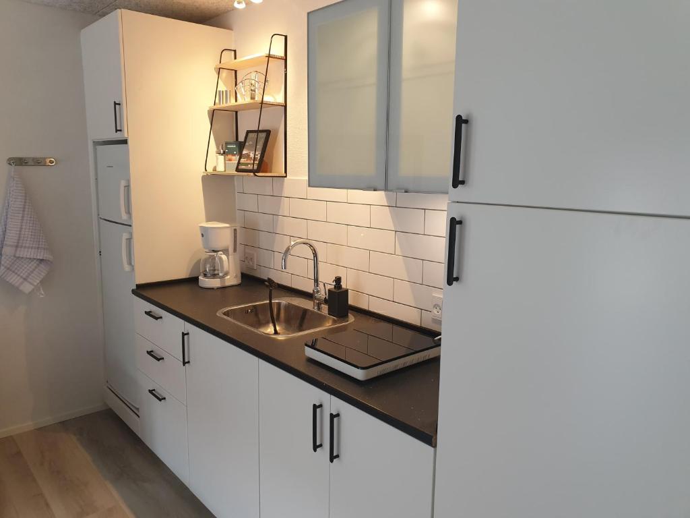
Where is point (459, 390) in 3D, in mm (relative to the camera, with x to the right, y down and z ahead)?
(256, 294, 1211)

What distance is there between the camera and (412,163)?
5.34 ft

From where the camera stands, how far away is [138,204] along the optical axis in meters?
2.74

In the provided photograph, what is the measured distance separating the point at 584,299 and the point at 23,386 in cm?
324

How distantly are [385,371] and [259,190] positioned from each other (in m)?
1.56

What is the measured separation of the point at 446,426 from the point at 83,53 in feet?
9.46

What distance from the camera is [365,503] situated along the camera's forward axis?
1.50 metres

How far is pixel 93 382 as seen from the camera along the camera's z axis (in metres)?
3.38

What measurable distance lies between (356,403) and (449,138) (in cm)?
77

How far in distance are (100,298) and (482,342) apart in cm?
280

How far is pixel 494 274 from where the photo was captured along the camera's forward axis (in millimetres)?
1109

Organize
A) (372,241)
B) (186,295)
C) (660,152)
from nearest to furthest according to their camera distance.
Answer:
1. (660,152)
2. (372,241)
3. (186,295)

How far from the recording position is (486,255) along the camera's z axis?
112cm

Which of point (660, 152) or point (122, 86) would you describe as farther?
point (122, 86)

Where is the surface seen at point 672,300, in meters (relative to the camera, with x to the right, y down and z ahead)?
(0.52, 0.07, 0.86)

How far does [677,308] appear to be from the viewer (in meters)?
0.86

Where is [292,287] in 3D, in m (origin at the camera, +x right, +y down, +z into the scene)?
(-0.26, 0.14, 2.73)

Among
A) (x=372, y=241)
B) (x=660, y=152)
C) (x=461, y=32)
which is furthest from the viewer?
(x=372, y=241)

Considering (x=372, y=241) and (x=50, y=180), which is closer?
(x=372, y=241)

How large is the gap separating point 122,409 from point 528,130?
114 inches

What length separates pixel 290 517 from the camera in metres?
1.83

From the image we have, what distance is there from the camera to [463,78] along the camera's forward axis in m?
1.13

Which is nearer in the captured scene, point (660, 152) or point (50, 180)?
point (660, 152)
